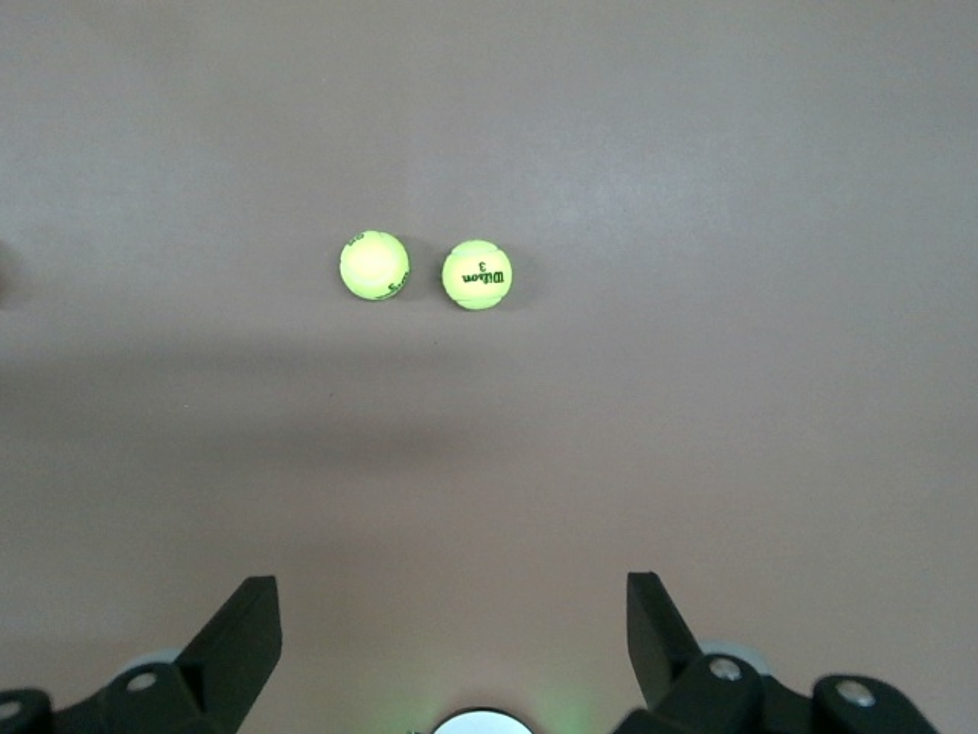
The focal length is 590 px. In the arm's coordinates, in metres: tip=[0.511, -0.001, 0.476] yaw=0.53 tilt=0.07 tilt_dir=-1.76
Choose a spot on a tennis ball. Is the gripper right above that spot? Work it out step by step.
Tennis ball: at (477, 274)
Where the gripper would land: (498, 349)
Offset right in the picture ≈ -0.017 m
Offset up in the picture ≈ 0.080 m
Picture right, in the arm's axes = (cos(yaw), sin(yaw)) = (cos(0.53), sin(0.53)) = (0.863, 0.506)
Picture up, in the arm's axes = (-sin(yaw), cos(yaw)) = (-0.506, 0.863)
Move = offset right · picture right + offset up · picture up = -0.017 · (0.863, 0.506) + 0.080 · (-0.506, 0.863) = (-0.055, 0.060) m
Target = tip + move = (0.511, -0.001) + (-0.055, 0.060) = (0.456, 0.059) m
Distance to move = √((-0.055)² + 0.060²) = 0.081 m
Lined up (within 0.02 m)? 0.081 ≥ 0.02, so no
